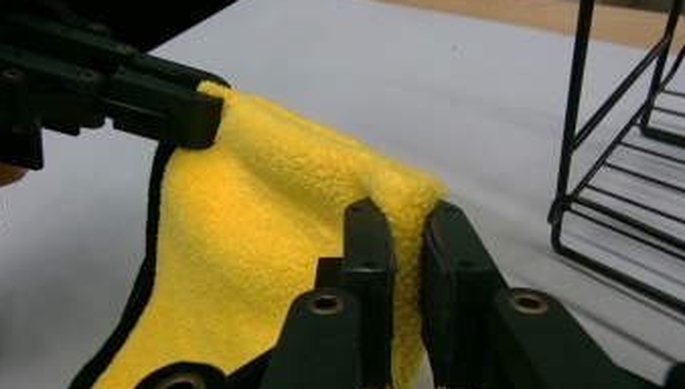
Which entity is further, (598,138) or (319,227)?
(598,138)

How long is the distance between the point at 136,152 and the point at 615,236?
0.359m

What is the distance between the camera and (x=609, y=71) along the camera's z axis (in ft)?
1.013

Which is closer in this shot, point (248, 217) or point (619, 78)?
point (248, 217)

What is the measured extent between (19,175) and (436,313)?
216mm

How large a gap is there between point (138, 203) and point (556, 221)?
0.282m

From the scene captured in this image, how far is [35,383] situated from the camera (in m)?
0.241

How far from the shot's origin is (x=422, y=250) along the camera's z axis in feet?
0.314

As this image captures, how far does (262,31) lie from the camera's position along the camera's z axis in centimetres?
50.1

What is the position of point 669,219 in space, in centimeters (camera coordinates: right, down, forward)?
(16.7, 1.3, 21.6)

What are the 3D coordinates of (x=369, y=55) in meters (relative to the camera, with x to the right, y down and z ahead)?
(0.025, -0.127, 0.405)

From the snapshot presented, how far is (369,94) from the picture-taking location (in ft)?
1.183

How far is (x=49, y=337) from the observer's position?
26.1cm

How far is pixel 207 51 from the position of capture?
49.8 cm

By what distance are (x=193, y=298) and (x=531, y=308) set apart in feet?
0.463

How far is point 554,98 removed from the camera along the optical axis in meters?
0.302

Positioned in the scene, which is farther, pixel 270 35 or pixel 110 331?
pixel 270 35

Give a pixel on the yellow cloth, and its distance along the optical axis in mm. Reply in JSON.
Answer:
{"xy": [254, 225], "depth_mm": 161}
